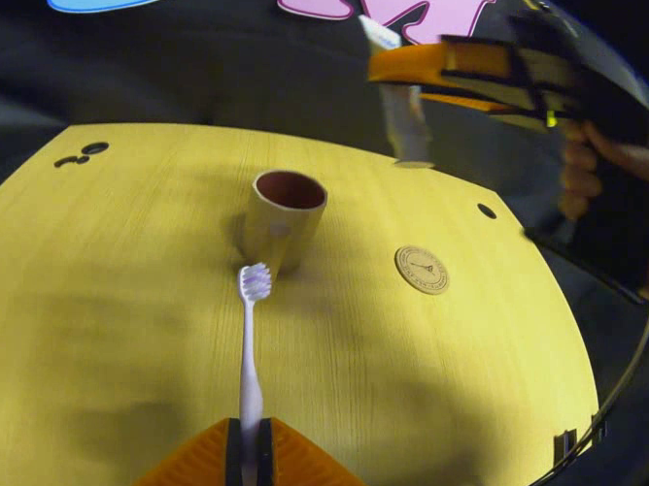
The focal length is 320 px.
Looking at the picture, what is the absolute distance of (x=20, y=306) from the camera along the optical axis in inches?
7.76

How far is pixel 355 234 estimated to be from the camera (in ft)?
1.464

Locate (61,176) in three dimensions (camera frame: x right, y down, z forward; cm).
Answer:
(-40.6, -14.8, 36.1)

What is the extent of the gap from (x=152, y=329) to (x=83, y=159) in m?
0.403

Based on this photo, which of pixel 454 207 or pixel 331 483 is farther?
pixel 454 207

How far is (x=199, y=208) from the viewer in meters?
0.388

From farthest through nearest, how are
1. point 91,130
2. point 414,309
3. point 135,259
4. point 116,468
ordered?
point 91,130 > point 414,309 > point 135,259 > point 116,468

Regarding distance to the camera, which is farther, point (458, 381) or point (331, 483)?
point (458, 381)

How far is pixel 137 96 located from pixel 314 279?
1.712 ft

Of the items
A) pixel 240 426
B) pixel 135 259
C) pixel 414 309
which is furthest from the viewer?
pixel 414 309

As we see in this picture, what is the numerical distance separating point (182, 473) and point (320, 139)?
66.1cm

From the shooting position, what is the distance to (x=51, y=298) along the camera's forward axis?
0.722ft

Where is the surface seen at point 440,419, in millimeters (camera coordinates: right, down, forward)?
(135, 197, 261)

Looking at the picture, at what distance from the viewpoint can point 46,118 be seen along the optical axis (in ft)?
1.378

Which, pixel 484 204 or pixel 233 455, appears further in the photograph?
pixel 484 204

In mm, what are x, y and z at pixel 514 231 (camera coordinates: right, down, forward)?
(476, -53, 671)

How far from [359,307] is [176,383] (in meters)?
0.215

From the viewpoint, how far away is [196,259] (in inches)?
12.69

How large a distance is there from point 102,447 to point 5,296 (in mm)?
219

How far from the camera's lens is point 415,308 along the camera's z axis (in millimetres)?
372

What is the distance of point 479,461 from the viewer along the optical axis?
228 mm

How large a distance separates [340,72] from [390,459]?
2.047ft

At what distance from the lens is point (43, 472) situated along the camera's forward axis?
3.85 inches
